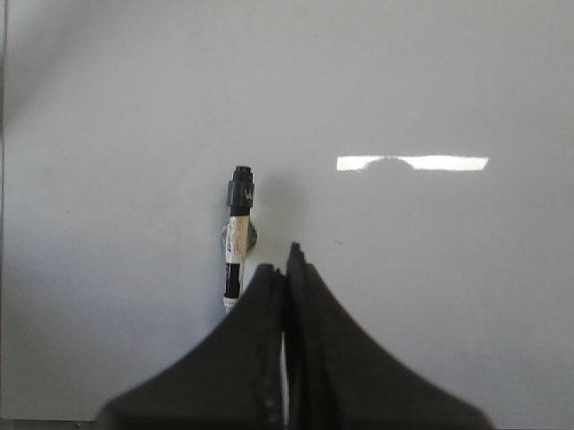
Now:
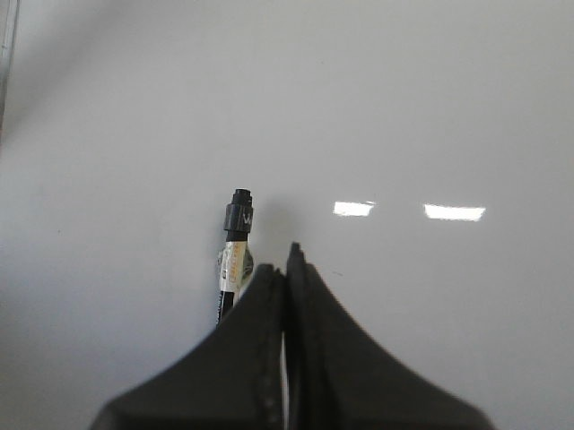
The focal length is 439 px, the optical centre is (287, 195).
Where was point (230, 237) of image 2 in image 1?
[233, 212]
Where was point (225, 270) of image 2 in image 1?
[230, 244]
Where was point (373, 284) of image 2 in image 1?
[373, 249]
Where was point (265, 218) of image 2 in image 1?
[267, 191]
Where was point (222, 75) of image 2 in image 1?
[216, 50]
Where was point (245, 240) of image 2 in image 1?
[247, 214]
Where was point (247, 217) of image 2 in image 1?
[249, 192]
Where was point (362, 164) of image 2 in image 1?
[359, 133]
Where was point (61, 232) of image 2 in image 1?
[71, 213]
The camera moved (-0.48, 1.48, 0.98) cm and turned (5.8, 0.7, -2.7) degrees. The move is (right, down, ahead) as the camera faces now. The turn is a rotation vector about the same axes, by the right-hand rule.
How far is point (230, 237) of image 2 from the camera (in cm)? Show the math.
Match in image 1: (233, 212)
Lens distortion: small
Corrected for the turn = (233, 212) rotated by (-5.8, -0.7, 2.7) degrees = (225, 254)
Parallax in y = 254 - 237 = 17 px
Pixels from centre = 254 - 195 = 59 px
Depth = (focal length * move down - pixels from centre * move ahead) / parallax = (439 * 1.48 - 59 * 0.98) / 17 = (649.72 - 57.82) / 17 = 591.9 / 17 = 34.8 cm
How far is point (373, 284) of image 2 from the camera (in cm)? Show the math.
Match in image 1: (373, 249)
Lens distortion: small
Corrected for the turn = (373, 249) rotated by (-5.8, -0.7, 2.7) degrees = (365, 299)
Parallax in y = 299 - 284 = 15 px
Pixels from centre = 299 - 195 = 104 px
Depth = (focal length * move down - pixels from centre * move ahead) / parallax = (439 * 1.48 - 104 * 0.98) / 15 = (649.72 - 101.92) / 15 = 547.8 / 15 = 36.5 cm
